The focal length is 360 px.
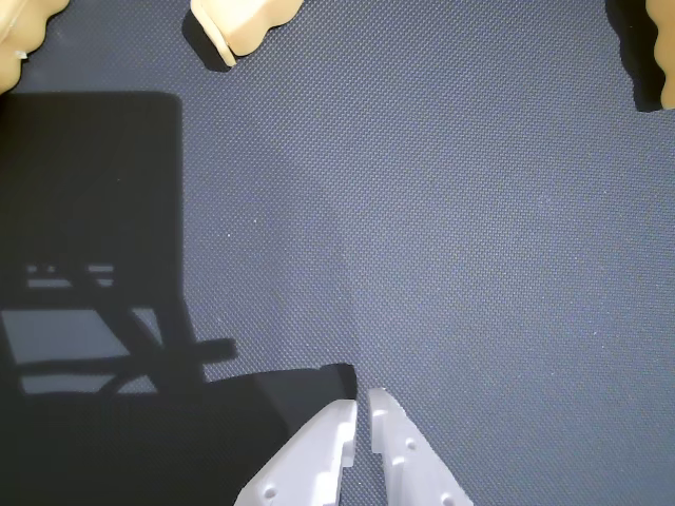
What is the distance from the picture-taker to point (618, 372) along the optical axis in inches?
4.88

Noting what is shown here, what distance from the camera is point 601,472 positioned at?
0.12 metres
